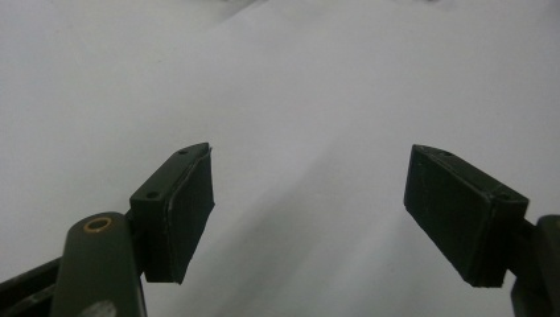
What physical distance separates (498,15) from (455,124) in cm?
11.7

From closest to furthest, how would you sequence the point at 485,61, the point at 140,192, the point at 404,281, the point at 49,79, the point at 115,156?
the point at 140,192 → the point at 404,281 → the point at 115,156 → the point at 49,79 → the point at 485,61

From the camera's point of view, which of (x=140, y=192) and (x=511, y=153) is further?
(x=511, y=153)

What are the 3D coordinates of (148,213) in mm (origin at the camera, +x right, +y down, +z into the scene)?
(-31, 13, 67)

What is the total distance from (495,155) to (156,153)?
7.29 inches

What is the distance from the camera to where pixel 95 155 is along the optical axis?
148 mm

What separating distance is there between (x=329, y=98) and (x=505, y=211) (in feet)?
0.392

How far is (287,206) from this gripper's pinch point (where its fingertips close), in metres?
0.036

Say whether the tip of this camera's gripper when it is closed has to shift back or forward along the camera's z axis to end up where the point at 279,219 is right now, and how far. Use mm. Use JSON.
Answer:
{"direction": "forward", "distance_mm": 25}

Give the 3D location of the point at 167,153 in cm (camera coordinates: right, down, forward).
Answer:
(-5.9, -0.3, 15.0)

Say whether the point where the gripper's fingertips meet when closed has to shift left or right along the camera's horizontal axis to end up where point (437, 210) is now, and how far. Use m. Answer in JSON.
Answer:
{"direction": "right", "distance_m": 0.035}

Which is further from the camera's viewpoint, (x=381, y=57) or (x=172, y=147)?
(x=381, y=57)

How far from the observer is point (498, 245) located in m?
0.066

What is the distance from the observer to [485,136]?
164mm

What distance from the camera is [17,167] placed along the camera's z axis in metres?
0.143

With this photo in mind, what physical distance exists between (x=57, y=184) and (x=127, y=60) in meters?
0.084

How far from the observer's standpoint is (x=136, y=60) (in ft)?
0.583

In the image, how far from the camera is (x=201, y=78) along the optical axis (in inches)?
6.82

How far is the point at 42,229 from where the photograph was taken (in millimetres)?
130

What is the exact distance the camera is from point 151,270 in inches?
2.81

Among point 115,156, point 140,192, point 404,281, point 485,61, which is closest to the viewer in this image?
point 140,192

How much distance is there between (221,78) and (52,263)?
133 millimetres

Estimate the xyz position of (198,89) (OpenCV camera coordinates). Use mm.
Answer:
(-48, -41, 170)

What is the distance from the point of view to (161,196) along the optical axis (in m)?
0.068

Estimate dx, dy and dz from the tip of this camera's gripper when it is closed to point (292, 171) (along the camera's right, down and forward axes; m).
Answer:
(-0.003, 0.004, 0.037)

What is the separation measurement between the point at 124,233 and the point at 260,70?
0.448 feet

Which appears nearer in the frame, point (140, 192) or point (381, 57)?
point (140, 192)
